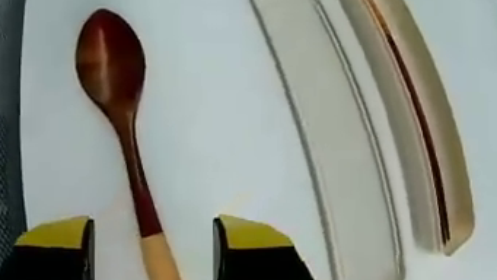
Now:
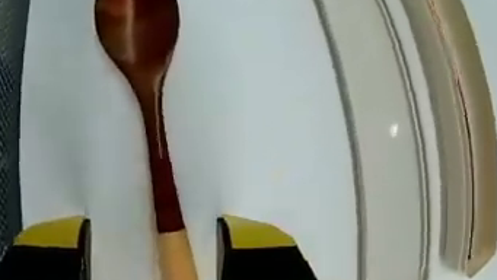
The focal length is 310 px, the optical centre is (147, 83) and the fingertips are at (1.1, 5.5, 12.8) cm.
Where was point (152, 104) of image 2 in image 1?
[127, 134]
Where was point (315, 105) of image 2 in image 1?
[269, 126]
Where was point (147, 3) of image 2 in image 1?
[117, 50]
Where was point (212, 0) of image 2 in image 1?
[172, 42]
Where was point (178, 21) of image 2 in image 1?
[144, 62]
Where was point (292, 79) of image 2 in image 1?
[246, 105]
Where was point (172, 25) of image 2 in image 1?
[140, 66]
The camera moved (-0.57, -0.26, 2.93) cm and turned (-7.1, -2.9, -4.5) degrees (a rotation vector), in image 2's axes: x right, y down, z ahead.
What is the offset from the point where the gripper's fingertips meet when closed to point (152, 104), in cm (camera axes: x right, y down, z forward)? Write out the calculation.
Match in image 1: (127, 134)
Lens distortion: small
Without the rotation = (127, 134) rotated by (7.1, 2.9, 4.5) degrees = (140, 94)
Shift in x = 140 - 152 = -12 px
Pixels from centre = 140 - 147 = -7 px
Depth = (focal length * move right - pixels from centre * move ahead) / shift = (310 * (-0.57) - (-7) * 2.93) / (-12) = (-176.7 - (-20.51)) / (-12) = -156.19 / (-12) = 13.0 cm
Right of the camera = (x - centre x) * depth / focal length = (152 - 147) * 13.0 / 310 = 0.2 cm
Down from the camera = (y - centre y) * depth / focal length = (104 - 83) * 13.0 / 310 = 0.9 cm
Offset = (right, down, depth) - fingertips = (0.2, 0.9, 13.0) - (1.1, 5.5, 12.8) = (-0.9, -4.6, 0.2) cm
Is that point where the fingertips would close? no
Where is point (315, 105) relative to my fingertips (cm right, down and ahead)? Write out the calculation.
Match in image 1: (269, 126)
Lens distortion: too large to triangulate
Estimated depth ~ 13.8 cm
Right of the camera ~ 8.4 cm
Down from the camera ~ 1.1 cm
Offset = (right, down, depth) - fingertips = (8.4, 1.1, 13.8) - (1.1, 5.5, 12.8) = (7.3, -4.4, 1.0) cm
Is that point where the fingertips would close? no
